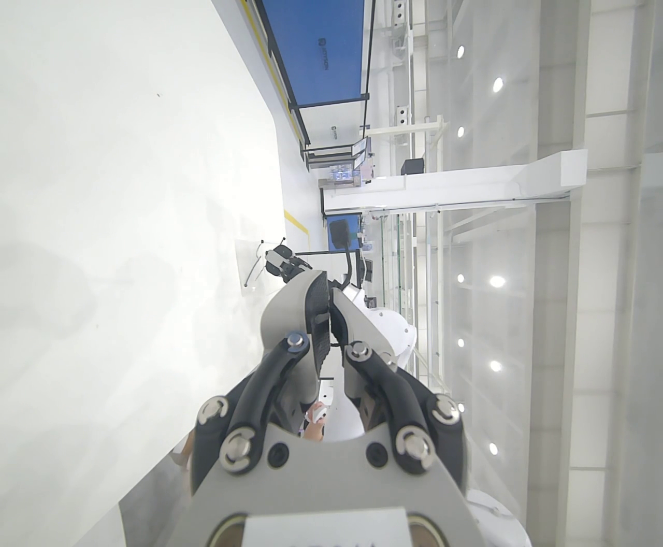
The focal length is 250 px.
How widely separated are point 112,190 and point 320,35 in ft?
7.461

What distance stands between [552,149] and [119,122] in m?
3.261

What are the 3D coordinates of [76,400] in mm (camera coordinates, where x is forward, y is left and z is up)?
(155, 171, -77)

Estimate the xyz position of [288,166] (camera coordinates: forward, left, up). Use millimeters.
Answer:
(2483, 380, 1265)

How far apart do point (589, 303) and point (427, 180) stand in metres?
1.883

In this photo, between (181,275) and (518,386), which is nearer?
(181,275)

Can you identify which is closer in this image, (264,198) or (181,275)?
(181,275)

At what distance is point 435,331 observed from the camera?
4.611 meters

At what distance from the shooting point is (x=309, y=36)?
166.3cm

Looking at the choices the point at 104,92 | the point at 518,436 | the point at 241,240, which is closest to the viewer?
the point at 104,92

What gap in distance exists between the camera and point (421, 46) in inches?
143.50

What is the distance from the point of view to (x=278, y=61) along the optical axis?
73.92 inches

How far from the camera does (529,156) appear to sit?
7.675 feet

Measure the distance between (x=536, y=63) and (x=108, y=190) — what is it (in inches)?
140.60

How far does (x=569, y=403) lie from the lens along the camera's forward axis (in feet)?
6.407

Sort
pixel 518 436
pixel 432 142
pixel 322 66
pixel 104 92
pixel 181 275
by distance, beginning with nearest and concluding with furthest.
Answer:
pixel 104 92 < pixel 181 275 < pixel 322 66 < pixel 518 436 < pixel 432 142

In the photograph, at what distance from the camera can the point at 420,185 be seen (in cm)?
277.6

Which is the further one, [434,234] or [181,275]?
[434,234]

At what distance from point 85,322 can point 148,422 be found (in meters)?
0.109

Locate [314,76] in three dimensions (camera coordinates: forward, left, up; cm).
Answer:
(204.0, 9.7, 184.1)

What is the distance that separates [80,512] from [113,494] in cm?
2.7

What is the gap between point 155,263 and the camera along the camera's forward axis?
233mm

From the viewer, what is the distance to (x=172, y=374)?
0.245 m
